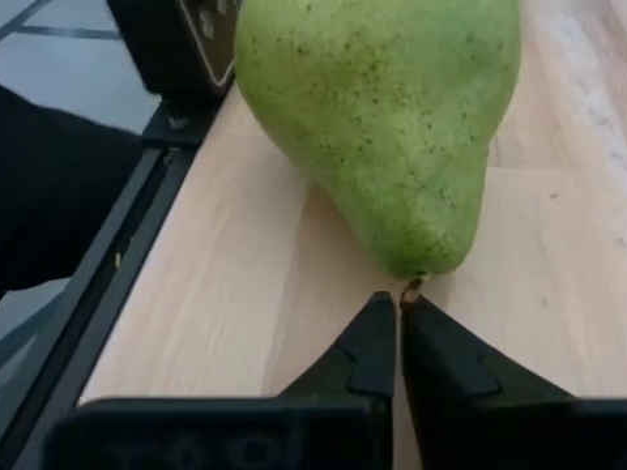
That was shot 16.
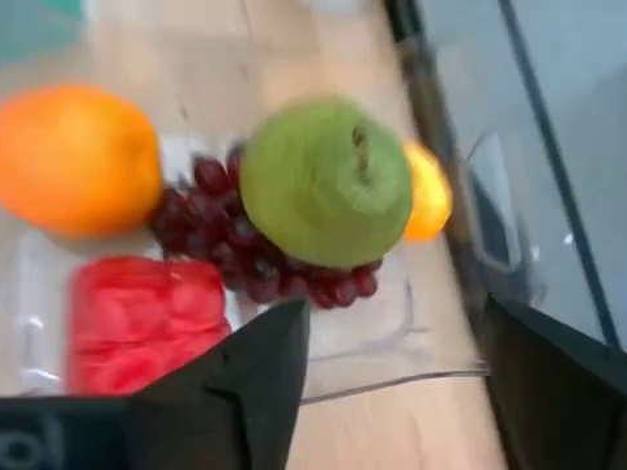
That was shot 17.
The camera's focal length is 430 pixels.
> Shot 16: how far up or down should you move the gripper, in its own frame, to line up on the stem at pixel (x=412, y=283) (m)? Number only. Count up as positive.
0.007
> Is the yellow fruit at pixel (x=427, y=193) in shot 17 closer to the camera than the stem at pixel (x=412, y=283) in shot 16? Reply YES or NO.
NO
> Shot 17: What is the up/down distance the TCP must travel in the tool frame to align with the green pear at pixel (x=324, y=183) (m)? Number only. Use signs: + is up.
0.020
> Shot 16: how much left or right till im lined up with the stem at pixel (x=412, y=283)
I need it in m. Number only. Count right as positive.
0.004
